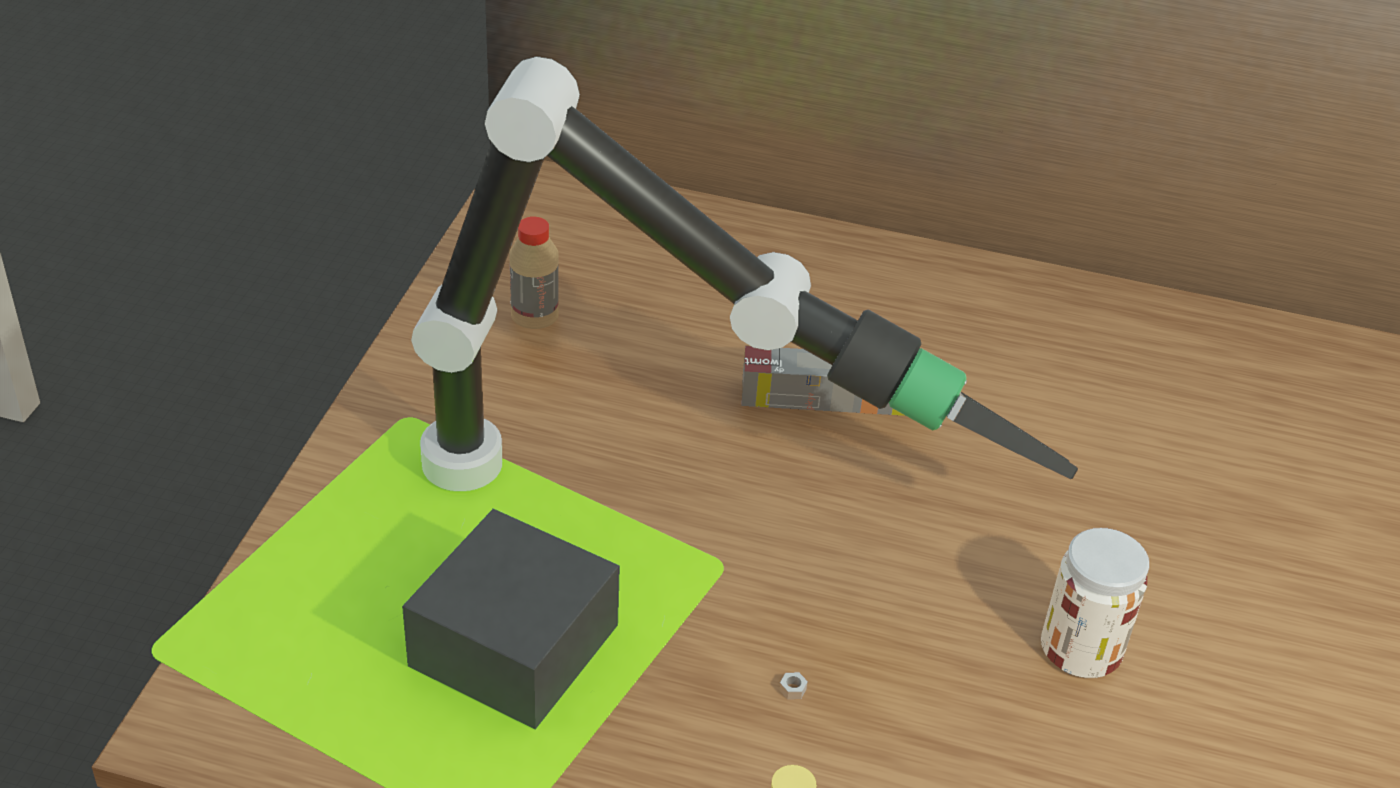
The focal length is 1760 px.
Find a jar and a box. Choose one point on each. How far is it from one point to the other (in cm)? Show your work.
Jar: pixel (1095, 602), depth ≈ 139.5 cm
Box: pixel (512, 617), depth ≈ 137.8 cm
Offset across the image ≈ 45.9 cm
Depth offset = 139.5 − 137.8 = 1.7 cm
Distance = √(offset across the image² + depth offset²) = √(45.9² + 1.7²) = 45.9 cm
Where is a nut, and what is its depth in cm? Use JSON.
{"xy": [793, 680], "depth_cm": 143.7}
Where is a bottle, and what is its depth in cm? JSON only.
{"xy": [534, 276], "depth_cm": 171.6}
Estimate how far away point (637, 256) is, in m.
1.858
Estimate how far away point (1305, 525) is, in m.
1.608
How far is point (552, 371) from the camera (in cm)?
171.4
